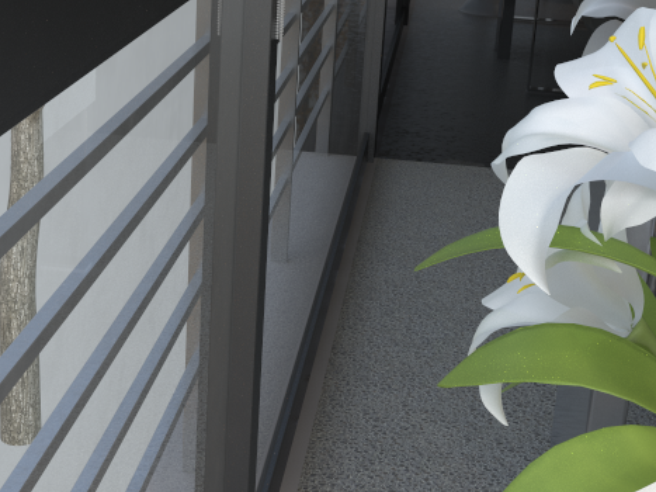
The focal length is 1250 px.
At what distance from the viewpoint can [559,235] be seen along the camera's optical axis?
730mm

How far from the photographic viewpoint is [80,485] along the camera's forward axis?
8.40 feet

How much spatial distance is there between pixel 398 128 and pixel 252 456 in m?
2.66

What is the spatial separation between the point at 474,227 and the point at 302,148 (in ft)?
2.61

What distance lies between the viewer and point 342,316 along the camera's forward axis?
2.92 metres

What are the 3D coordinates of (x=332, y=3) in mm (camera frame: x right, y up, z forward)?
(12, 681, 3467)

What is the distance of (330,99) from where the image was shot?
3.62m

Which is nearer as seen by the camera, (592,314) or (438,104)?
(592,314)

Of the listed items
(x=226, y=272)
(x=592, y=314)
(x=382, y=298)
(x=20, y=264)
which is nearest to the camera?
(x=592, y=314)

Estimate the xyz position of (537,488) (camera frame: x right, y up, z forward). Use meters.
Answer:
(0.11, -0.13, 0.67)

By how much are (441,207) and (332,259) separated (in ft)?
2.74

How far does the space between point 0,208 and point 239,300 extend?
0.39 metres

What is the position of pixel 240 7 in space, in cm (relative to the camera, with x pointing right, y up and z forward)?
(-16, 43, 223)

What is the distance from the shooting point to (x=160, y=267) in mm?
2379

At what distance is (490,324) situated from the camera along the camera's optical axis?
0.87 meters

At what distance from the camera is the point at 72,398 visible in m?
2.81

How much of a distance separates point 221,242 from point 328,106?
1450 millimetres

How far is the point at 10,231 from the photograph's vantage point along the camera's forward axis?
3141 millimetres

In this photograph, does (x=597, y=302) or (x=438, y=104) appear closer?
(x=597, y=302)

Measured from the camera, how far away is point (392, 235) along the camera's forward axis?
3.47 m

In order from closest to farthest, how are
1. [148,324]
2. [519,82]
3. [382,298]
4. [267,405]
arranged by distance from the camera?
[148,324] < [267,405] < [382,298] < [519,82]

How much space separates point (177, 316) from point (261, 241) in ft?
3.07

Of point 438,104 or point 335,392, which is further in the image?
point 438,104
